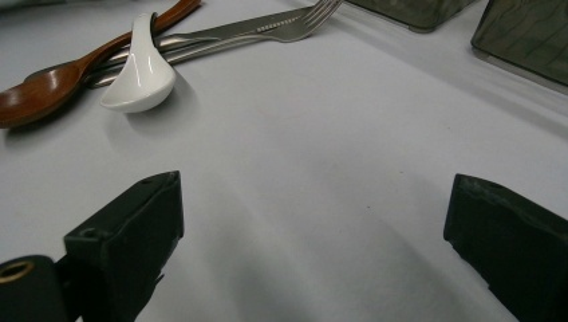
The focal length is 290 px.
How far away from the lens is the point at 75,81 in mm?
182

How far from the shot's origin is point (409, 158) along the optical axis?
0.437ft

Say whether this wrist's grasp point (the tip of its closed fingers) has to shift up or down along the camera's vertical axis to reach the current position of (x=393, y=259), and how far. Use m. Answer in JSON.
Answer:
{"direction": "down", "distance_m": 0.030}

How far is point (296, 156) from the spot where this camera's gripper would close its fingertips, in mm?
31

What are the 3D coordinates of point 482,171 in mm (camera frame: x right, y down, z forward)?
(86, 4, 125)

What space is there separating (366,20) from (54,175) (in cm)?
21.8

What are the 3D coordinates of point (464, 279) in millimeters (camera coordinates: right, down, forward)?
(63, 41, 101)

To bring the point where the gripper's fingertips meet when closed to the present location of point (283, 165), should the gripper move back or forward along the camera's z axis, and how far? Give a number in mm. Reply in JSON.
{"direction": "forward", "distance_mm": 27}

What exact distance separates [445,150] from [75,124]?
207 mm

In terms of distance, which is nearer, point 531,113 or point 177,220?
point 177,220

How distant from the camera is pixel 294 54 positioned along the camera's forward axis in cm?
19.3

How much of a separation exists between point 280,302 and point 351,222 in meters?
0.041

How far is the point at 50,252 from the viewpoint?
12.0 centimetres

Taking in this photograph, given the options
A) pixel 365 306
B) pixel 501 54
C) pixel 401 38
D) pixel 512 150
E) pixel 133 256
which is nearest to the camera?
pixel 133 256

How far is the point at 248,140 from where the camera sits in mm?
152

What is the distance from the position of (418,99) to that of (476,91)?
31 millimetres

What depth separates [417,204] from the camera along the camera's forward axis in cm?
12.0

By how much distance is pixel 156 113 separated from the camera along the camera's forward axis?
0.569 feet

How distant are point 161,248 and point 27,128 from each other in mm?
173

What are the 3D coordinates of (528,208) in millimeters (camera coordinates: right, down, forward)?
(54, 10, 63)

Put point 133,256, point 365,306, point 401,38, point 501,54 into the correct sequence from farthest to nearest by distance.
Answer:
point 401,38
point 501,54
point 365,306
point 133,256

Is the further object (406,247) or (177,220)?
(406,247)

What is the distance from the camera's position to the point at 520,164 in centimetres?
12.5

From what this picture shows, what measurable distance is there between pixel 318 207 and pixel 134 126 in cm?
11.7

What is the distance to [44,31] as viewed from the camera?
10.11 inches

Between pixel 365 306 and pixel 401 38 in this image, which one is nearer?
pixel 365 306

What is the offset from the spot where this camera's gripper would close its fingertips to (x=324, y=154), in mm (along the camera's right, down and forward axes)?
(11, -9, 28)
